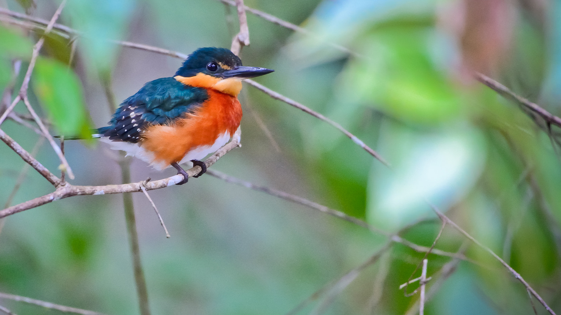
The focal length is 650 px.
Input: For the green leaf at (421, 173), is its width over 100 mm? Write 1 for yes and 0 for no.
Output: 0
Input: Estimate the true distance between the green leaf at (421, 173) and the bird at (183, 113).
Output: 182 mm
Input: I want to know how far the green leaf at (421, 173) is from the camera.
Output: 286 mm
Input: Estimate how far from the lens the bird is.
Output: 426 mm
